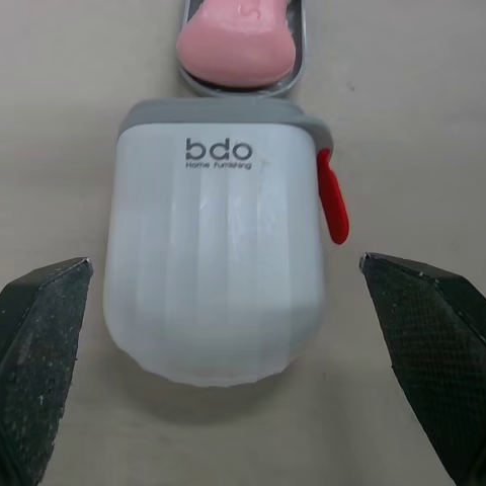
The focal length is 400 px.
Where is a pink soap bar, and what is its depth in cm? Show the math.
Location: (236, 45)
Edge pixels: (177, 44), (294, 44)
Span in the image = 294 − 177 = 117 px
Actual span ≈ 4.6 cm
Depth = focal length × actual span / span in the image = 400 × 4.6 / 117 = 15.7 cm
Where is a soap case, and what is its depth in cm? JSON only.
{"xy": [295, 14], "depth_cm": 18.2}
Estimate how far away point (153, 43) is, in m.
0.188
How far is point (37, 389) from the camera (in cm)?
6.7
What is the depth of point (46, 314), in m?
0.073
